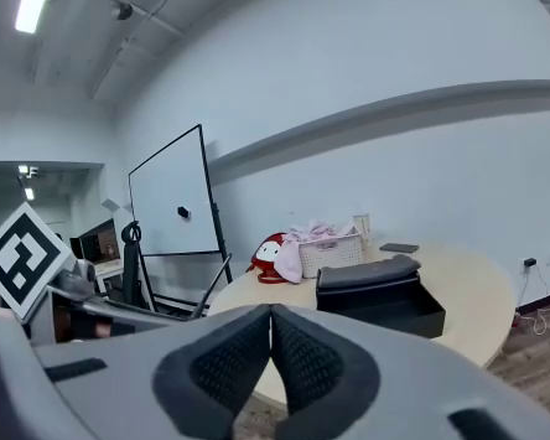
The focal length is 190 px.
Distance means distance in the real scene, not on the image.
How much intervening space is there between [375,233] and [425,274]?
574mm

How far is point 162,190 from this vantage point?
1384 mm

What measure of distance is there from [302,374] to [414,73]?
123.4 centimetres

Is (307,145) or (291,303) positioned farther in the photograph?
(307,145)

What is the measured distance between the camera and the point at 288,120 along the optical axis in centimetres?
101.9

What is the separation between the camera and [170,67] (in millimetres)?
1443

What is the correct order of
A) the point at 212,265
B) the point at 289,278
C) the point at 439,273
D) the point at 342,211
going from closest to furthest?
the point at 439,273
the point at 289,278
the point at 342,211
the point at 212,265

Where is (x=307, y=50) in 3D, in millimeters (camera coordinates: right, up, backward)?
(206, 1030, -891)

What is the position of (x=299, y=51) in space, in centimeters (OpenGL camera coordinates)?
(15.6, 104.2, -91.4)

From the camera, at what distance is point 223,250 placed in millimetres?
1172

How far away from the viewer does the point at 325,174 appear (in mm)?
1104

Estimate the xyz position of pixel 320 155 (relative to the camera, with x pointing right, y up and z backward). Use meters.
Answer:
(0.280, 0.396, -1.099)

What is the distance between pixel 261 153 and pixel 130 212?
6.548ft

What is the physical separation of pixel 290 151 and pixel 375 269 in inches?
37.47

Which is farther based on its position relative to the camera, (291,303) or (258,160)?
(258,160)

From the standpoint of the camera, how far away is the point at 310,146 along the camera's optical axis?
1.115m

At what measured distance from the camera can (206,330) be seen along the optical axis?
77 mm

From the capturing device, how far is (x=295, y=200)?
1213mm

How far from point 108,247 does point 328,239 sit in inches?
158.61

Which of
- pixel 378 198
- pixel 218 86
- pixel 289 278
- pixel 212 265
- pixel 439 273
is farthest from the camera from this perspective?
pixel 212 265

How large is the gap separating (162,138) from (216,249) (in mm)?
1264

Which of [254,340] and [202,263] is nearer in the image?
[254,340]

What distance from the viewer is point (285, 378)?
0.288 feet
